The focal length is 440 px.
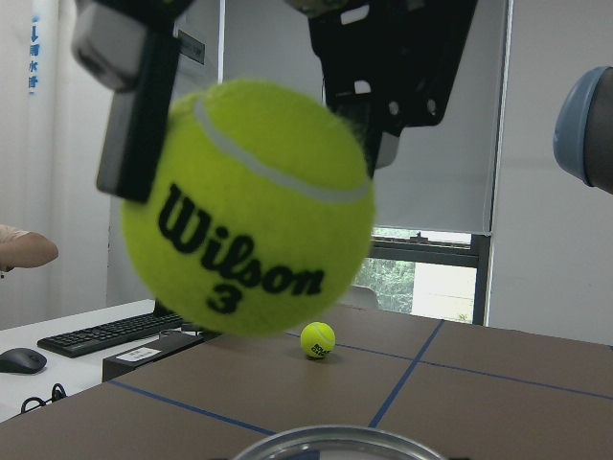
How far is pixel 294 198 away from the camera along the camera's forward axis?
10.8cm

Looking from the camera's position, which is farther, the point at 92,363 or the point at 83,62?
the point at 92,363

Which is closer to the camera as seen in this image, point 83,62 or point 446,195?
point 83,62

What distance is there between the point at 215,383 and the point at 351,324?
1.595 feet

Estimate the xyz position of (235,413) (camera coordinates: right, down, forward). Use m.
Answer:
(-0.098, 0.248, 0.608)

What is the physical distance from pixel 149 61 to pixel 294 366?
755mm

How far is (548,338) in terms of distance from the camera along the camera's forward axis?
1.104 m

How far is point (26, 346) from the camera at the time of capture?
1.086 metres

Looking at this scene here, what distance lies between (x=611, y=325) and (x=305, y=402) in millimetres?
1959

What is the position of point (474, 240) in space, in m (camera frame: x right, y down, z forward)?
(0.982, 0.048, 2.599)

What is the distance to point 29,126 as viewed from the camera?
6.897ft

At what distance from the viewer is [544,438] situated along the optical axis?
1.945ft

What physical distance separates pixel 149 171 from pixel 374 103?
0.287 ft

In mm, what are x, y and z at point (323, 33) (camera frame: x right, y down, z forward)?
(6, -68, 153)

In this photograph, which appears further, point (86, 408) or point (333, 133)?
point (86, 408)

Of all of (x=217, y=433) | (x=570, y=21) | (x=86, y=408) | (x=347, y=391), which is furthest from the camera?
(x=570, y=21)

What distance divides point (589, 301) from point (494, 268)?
43.0 centimetres

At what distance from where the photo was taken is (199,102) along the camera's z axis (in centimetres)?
10.9

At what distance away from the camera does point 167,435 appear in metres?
0.540

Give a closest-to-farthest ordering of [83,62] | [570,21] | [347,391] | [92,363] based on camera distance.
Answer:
[83,62], [347,391], [92,363], [570,21]

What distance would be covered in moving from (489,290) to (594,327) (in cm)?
47.2

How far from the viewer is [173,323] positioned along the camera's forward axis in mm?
1319

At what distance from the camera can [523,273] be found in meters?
2.166
